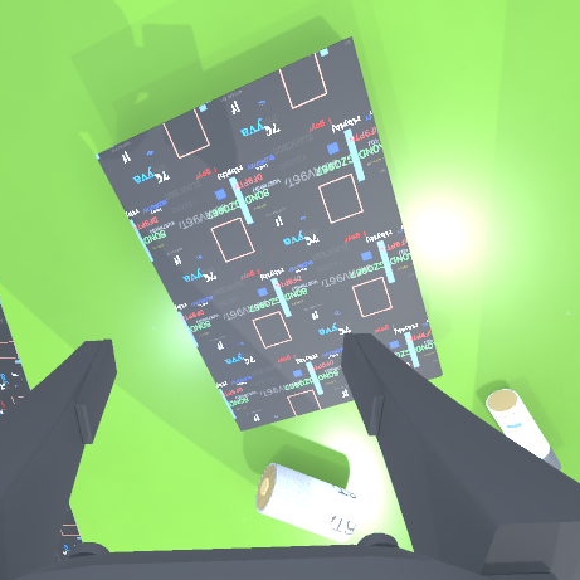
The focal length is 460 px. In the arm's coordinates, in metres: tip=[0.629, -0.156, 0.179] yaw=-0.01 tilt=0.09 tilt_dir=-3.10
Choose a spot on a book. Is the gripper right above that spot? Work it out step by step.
Book: at (278, 234)
Going straight down, the gripper lands at: (244, 238)
Offset right in the image ≈ 0.016 m
Offset up in the image ≈ 0.001 m
Image right, in the arm's axes = (cos(yaw), sin(yaw)) = (cos(-0.01), sin(-0.01)) = (1.000, -0.010)
Image up, in the arm's axes = (-sin(yaw), cos(yaw)) = (0.010, 1.000)
Move = offset right × image right + offset up × image up = 0.016 × (1.000, -0.010) + 0.001 × (0.010, 1.000) = (0.016, 0.001) m
Target = tip + move = (0.629, -0.156) + (0.016, 0.001) = (0.645, -0.155) m
Distance to move = √(0.016² + 0.001²) = 0.016 m
Lined up (within 0.02 m)? 0.016 < 0.02, so yes
